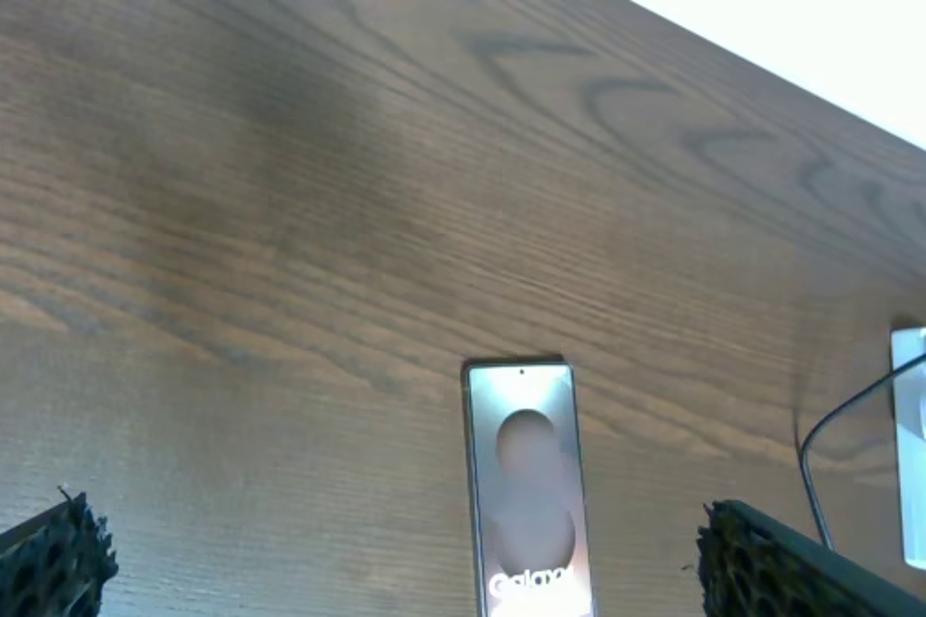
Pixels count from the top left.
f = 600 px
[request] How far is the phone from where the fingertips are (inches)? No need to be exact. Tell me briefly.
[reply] Straight-line range from the fingertips to the phone: 11 inches.
